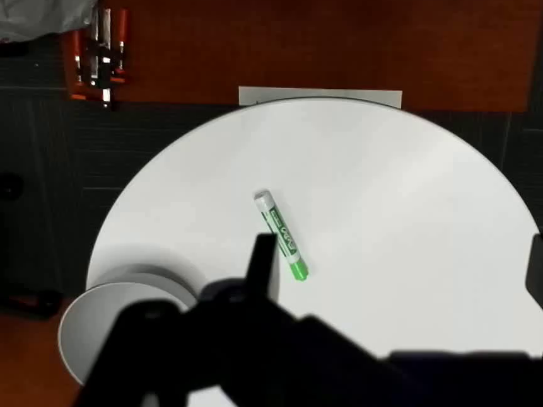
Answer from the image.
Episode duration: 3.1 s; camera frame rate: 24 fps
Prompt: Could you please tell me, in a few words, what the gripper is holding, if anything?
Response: Nothing that can be seen

Prompt: In this picture, how far from the camera is the spot at x=312, y=34 in mm? Answer in a sentence.
Response: The depth of the spot at x=312, y=34 is 1177mm.

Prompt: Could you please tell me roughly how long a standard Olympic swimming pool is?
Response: An Olympic swimming pool is 50 metres long.

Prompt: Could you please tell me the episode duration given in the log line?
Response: The episode duration is 3.1 s.

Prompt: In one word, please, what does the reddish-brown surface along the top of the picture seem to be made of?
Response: Wood

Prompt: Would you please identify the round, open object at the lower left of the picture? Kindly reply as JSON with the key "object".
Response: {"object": "bowl"}

